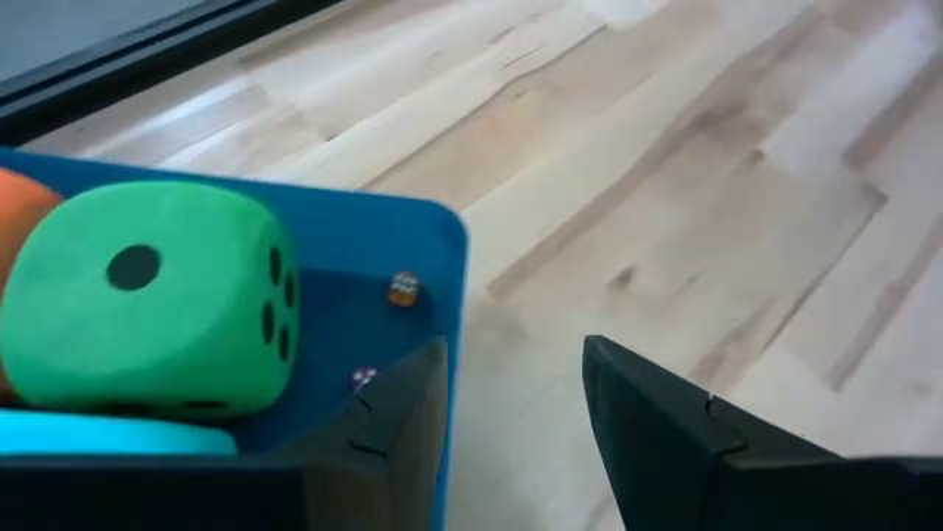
measured fingertip distance to the bright green die located at <149, 309> (mm): 129
fingertips to the orange-red die located at <404, 286> along approach axis (mm): 131
